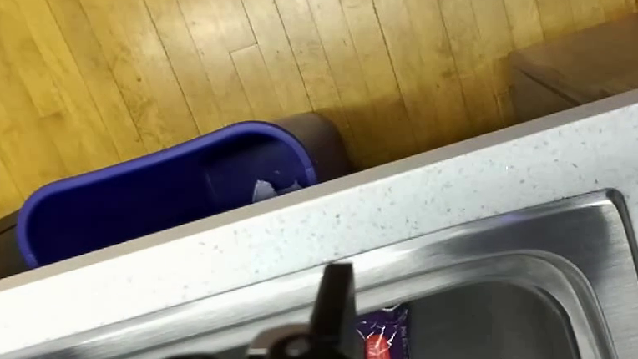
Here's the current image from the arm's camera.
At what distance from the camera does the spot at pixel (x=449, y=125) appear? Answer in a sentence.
The range from the camera to the spot at pixel (x=449, y=125) is 118.7 cm.
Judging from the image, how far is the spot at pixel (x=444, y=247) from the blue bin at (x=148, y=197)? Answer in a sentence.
The spot at pixel (x=444, y=247) and the blue bin at (x=148, y=197) sit about 68.7 cm from each other.
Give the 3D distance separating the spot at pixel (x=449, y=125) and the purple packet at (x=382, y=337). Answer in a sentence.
A straight line from the spot at pixel (x=449, y=125) to the purple packet at (x=382, y=337) would be 74.3 cm long.
